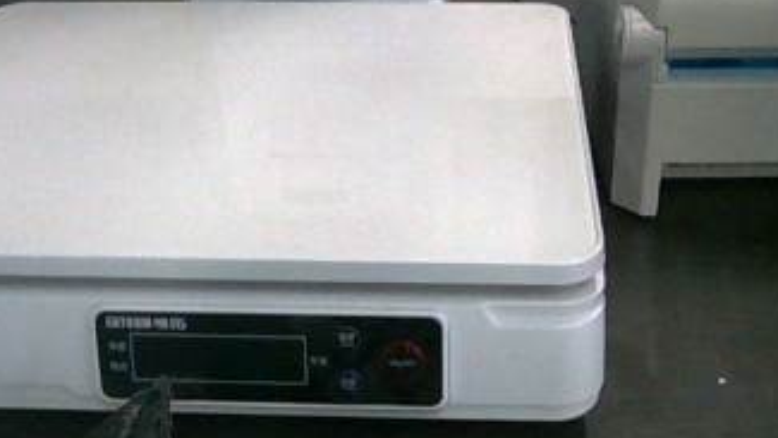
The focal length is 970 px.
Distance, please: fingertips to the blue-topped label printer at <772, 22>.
42.8 centimeters
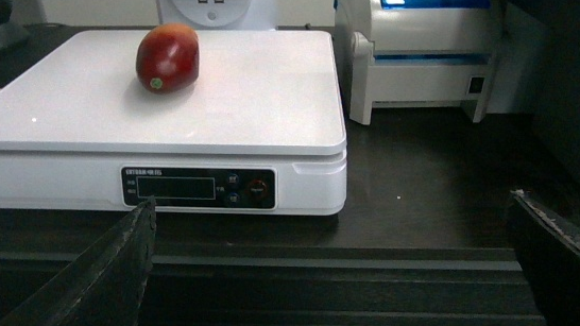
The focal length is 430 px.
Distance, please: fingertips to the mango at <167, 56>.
33.2 centimeters
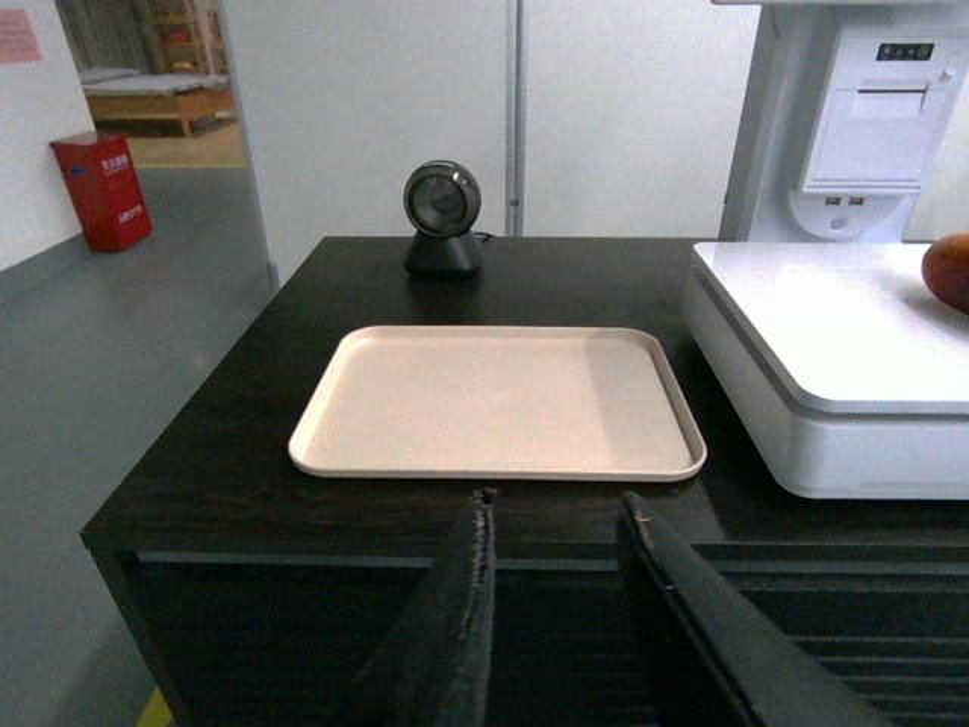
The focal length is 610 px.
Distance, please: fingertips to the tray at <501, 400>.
41.4 centimeters
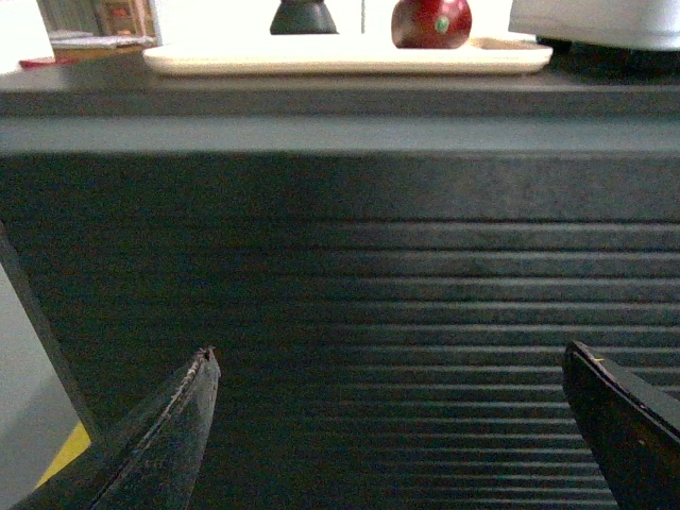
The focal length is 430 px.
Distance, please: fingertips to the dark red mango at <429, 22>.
37.6 centimeters
